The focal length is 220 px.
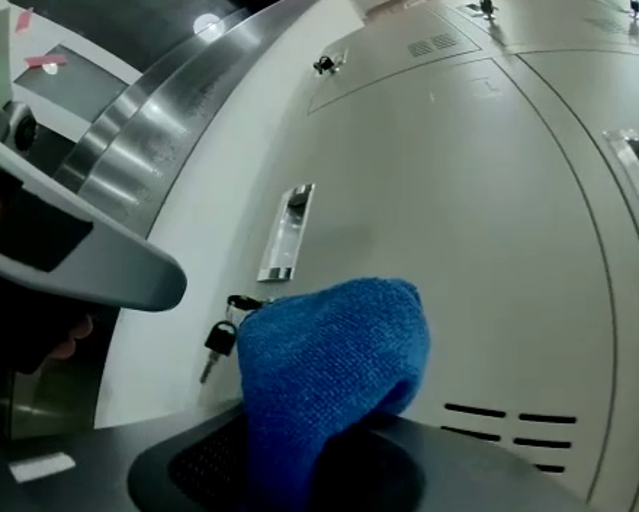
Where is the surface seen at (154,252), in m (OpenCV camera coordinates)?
(-0.064, -0.003, 0.072)

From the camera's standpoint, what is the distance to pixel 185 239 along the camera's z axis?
0.754 ft

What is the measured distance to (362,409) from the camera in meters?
0.058

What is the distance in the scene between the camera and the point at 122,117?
5.97 inches

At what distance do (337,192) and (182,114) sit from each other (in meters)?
0.201

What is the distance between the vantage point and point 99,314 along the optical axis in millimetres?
123

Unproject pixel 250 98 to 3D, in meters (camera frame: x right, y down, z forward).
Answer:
(-0.115, -0.294, 0.357)

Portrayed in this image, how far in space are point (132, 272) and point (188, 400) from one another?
0.204 m

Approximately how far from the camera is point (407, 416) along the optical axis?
91 millimetres

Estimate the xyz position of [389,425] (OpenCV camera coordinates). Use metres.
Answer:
(0.026, 0.056, 0.061)

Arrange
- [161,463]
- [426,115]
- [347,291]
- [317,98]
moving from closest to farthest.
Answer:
[161,463]
[347,291]
[426,115]
[317,98]

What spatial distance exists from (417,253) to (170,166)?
238 millimetres

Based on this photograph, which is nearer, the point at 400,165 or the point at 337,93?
the point at 400,165

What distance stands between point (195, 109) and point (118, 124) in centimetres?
9.6

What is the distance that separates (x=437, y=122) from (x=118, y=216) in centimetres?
28.8

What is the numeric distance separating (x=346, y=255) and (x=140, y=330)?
0.700 feet

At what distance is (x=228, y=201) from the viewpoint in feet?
0.947

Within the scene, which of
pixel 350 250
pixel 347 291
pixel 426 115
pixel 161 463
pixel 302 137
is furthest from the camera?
pixel 302 137

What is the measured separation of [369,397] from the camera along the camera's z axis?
0.059 metres

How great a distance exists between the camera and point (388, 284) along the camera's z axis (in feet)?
0.268

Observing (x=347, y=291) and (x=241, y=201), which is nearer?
(x=347, y=291)

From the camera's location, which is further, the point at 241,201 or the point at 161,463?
the point at 241,201

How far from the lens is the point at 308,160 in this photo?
0.256 metres
